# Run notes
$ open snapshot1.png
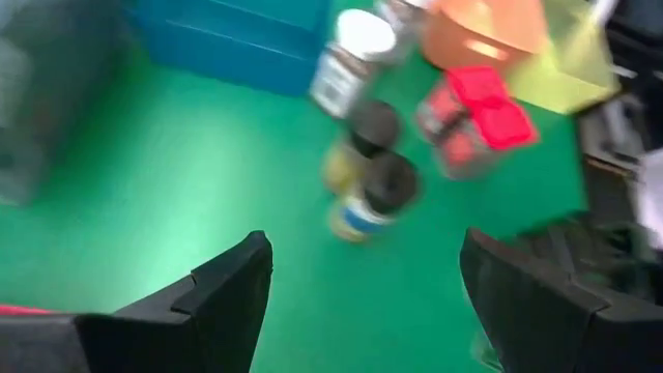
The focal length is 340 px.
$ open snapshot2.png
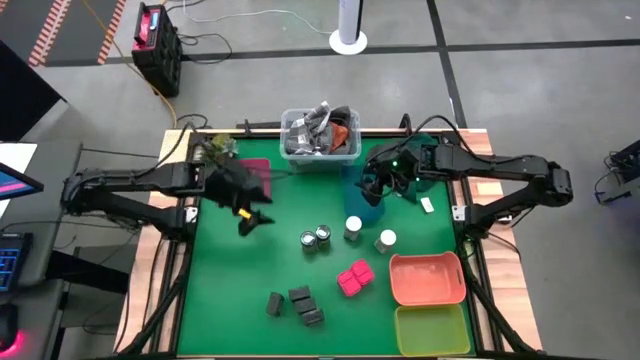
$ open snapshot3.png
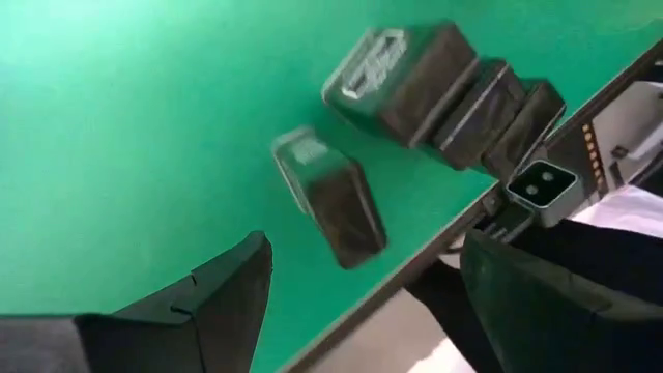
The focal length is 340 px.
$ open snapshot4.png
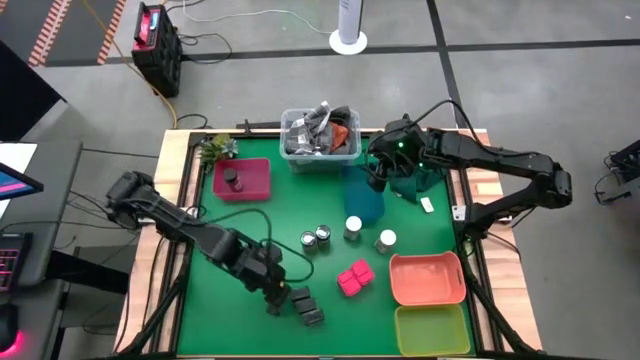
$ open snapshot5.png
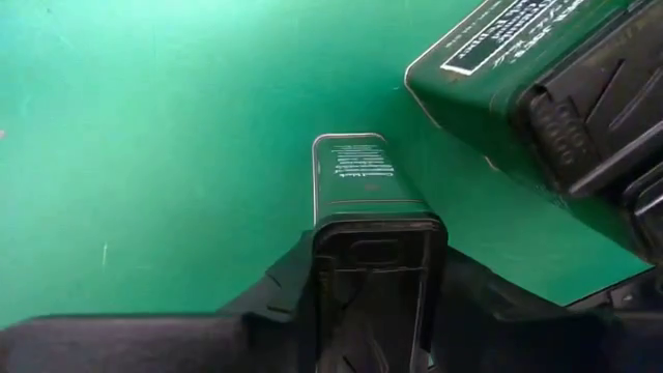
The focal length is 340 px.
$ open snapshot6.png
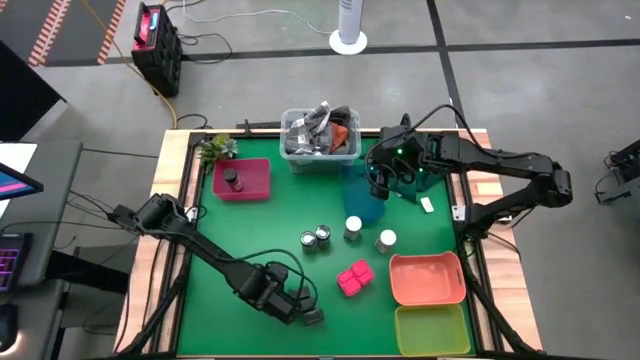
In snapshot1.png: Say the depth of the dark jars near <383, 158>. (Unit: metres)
0.247
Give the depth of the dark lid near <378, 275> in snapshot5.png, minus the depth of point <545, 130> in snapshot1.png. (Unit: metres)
-0.395
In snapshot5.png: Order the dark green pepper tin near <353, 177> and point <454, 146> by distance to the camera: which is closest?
dark green pepper tin near <353, 177>
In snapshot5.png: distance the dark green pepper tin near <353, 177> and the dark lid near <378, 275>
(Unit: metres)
0.032
